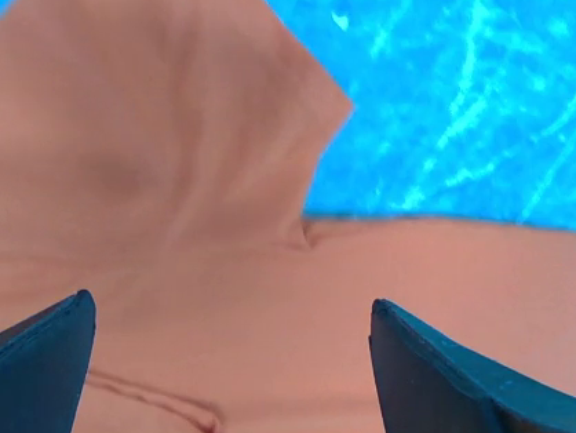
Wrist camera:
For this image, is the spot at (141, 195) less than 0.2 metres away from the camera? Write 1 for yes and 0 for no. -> 0
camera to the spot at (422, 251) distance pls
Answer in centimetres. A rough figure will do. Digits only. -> 36
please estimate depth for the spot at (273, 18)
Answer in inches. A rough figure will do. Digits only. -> 10
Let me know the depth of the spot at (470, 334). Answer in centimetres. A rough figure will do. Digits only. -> 42
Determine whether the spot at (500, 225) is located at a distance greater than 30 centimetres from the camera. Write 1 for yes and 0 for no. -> 1
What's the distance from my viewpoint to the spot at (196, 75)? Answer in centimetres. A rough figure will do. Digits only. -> 25
